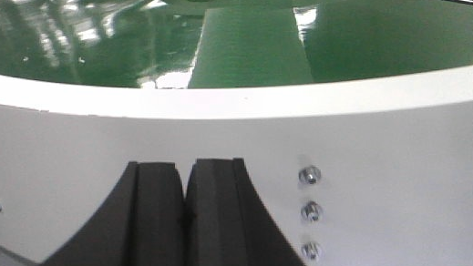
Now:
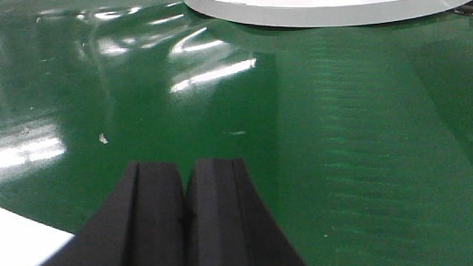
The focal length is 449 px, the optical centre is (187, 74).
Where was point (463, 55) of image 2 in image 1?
[331, 6]
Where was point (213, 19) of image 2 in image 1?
out of view
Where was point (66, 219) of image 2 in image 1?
hidden
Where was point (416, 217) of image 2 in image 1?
[266, 80]
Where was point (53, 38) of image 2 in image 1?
[37, 9]
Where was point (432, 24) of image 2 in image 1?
out of view
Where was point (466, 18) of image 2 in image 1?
out of view
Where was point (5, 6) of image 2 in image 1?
out of view
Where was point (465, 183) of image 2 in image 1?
[299, 66]
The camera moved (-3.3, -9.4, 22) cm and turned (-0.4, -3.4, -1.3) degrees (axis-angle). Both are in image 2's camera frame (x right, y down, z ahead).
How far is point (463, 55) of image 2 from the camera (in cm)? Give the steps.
Same point in image 1: (331, 6)
Lens distortion: small
With the camera's turn undone = (331, 6) rotated by (0.4, 3.4, 1.3) degrees = (363, 5)
Disparity in x = 363 - 463 = -100 px
Pixels from centre = 363 - 187 = 176 px
Depth = (focal length · move right - pixels from centre · move ahead) / disparity = (449 · (-3.3) - 176 · 22) / (-100) = (-1481.7 - 3872) / (-100) = -5353.7 / (-100) = 53.5 cm
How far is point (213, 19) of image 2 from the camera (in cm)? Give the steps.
Same point in image 1: out of view, so can't triangulate
Depth by eye ≈ 77.6 cm
